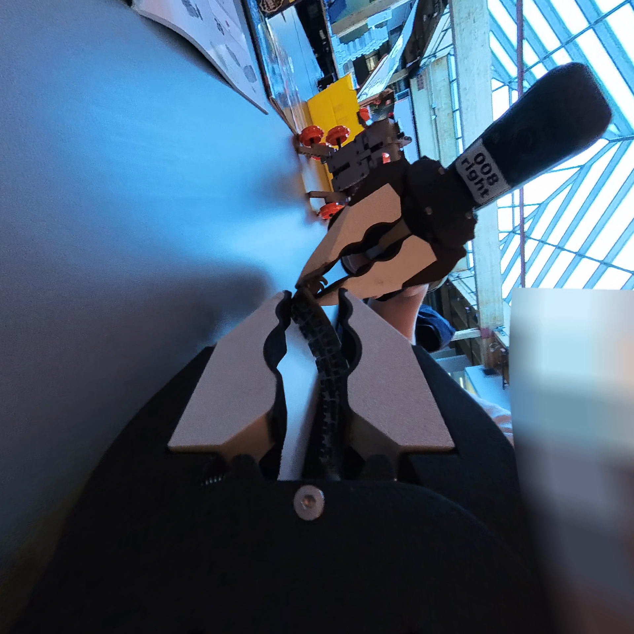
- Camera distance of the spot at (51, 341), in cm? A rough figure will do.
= 7
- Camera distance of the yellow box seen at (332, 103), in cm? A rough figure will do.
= 56
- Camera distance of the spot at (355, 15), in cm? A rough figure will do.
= 447
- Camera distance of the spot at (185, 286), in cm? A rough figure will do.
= 12
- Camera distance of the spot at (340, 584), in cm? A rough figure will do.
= 4
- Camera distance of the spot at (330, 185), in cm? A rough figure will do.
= 63
